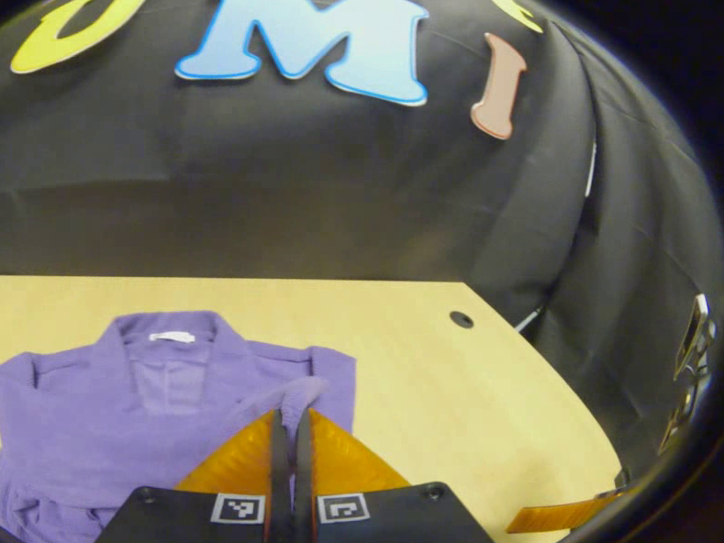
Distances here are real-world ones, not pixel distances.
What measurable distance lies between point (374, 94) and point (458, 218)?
0.295m

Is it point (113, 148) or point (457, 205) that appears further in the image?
point (457, 205)

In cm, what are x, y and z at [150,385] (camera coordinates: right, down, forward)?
(-21.0, 13.4, 22.1)

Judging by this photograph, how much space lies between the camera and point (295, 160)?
0.393 meters

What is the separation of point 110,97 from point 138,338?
0.403 m

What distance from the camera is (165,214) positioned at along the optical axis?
38.0 centimetres

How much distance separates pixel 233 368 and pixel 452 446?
0.268m

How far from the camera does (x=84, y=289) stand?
323 mm

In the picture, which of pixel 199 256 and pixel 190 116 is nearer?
pixel 190 116

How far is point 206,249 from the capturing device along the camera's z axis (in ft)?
1.438

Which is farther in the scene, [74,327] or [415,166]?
[415,166]

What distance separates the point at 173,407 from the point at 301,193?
0.371 m

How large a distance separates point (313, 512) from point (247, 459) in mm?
39

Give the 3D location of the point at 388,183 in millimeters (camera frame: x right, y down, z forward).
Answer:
(49, -162, 463)

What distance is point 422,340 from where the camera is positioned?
0.443 meters

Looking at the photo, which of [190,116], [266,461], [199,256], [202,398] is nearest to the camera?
[266,461]

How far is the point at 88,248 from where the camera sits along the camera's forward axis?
0.345 meters

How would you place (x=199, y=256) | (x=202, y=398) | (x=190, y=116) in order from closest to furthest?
(x=202, y=398) → (x=190, y=116) → (x=199, y=256)

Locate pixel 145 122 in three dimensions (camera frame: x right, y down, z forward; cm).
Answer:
(-27.8, -24.9, 27.5)

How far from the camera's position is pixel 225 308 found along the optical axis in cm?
39.6

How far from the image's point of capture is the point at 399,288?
1.906ft

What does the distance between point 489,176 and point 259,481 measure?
0.604 meters

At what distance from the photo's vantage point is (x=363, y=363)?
0.363m
